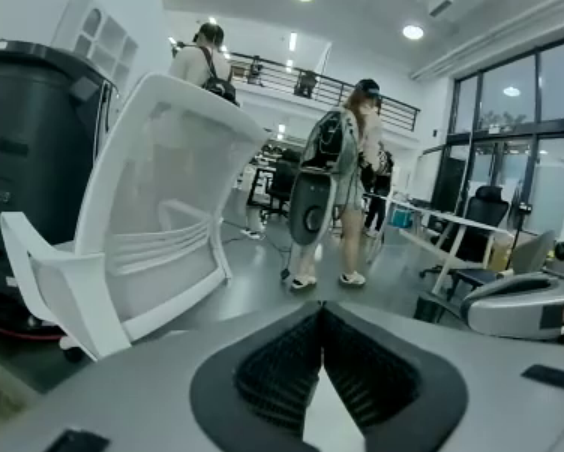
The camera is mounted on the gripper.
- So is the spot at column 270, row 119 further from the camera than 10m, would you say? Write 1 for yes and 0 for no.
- 0
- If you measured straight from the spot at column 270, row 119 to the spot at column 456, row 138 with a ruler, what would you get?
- about 4.83m
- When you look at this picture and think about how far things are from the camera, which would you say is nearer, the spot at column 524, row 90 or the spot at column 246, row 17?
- the spot at column 524, row 90
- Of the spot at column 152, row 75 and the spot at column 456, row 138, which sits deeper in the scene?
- the spot at column 456, row 138
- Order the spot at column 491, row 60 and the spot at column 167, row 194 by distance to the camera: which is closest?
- the spot at column 167, row 194
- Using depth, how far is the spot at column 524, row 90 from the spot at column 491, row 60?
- about 1.15m
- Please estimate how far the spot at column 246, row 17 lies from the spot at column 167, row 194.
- about 6.80m
